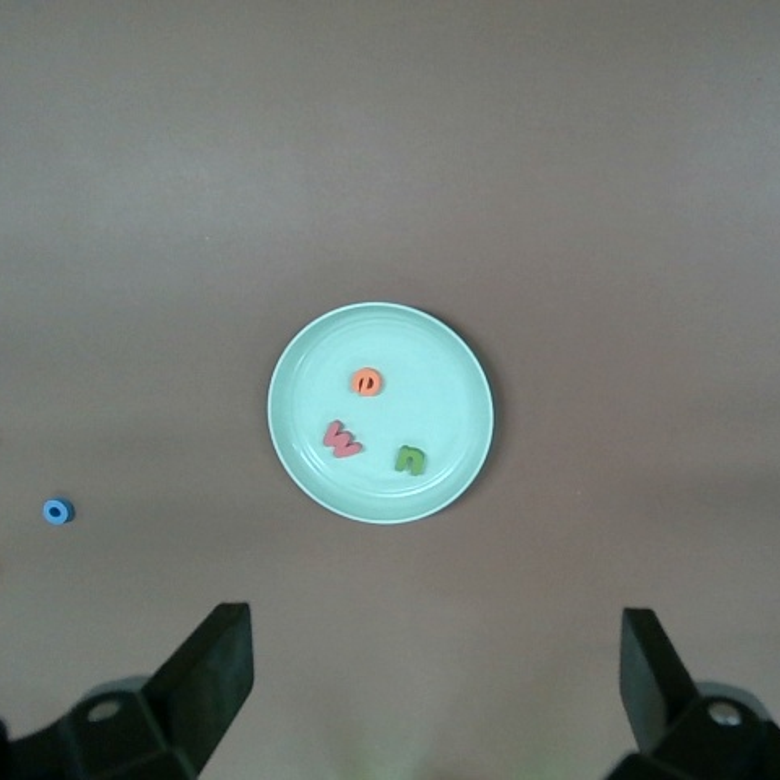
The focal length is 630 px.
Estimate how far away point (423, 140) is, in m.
0.519
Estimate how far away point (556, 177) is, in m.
0.519
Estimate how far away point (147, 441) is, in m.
0.590
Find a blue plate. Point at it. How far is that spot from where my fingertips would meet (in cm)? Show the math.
Where the fingertips would meet: pixel (441, 621), depth ≈ 16.4 cm
Blue plate: pixel (423, 434), depth ≈ 56.7 cm
Forward = object depth − fingertip depth = 56.7 − 16.4 = 40.3 cm
Right of the fingertips ≈ -4.3 cm
Down from the fingertips ≈ -2.2 cm
Straight-line distance = √(forward² + right² + down²) = √(40.3² + (-4.3)² + (-2.2)²) = 40.6 cm
